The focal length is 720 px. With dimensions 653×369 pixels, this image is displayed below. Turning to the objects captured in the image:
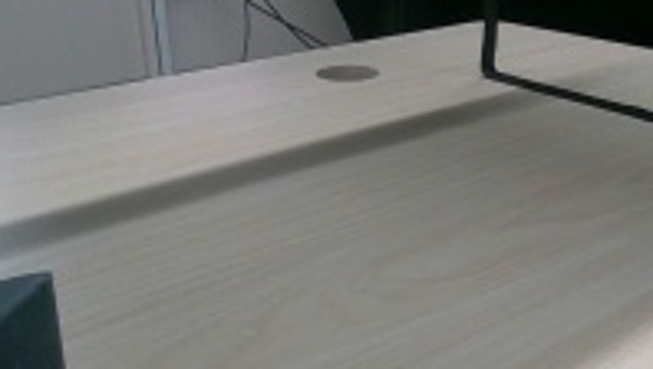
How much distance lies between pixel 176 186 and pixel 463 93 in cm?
30.4

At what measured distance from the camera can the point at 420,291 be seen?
31.8 cm

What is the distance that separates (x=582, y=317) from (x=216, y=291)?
16.0 cm

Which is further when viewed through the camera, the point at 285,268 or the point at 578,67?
the point at 578,67

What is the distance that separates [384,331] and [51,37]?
4.812ft

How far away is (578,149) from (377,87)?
216 millimetres

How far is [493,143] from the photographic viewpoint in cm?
51.5

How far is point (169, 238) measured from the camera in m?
0.37

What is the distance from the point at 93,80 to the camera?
1649 millimetres

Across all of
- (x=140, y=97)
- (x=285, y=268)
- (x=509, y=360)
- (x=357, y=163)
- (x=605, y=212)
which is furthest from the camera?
(x=140, y=97)

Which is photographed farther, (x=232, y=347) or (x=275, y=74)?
(x=275, y=74)

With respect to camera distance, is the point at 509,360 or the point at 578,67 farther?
the point at 578,67

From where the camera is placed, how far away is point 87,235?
0.37 m

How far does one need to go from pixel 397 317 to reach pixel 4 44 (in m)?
1.45

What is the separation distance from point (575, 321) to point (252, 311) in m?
0.14

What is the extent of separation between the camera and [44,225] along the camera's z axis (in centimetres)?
38.4

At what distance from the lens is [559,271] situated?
0.34 metres

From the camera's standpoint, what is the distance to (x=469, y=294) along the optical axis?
31.6 centimetres

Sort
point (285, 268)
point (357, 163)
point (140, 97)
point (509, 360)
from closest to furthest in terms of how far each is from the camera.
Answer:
1. point (509, 360)
2. point (285, 268)
3. point (357, 163)
4. point (140, 97)

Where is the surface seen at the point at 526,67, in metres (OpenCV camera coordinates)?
(0.201, -0.116, 0.722)

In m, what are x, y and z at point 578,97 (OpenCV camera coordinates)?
(0.218, -0.075, 0.618)

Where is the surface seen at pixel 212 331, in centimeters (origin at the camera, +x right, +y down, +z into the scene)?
(-4.6, 6.0, 29.1)

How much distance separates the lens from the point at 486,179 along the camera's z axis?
447mm
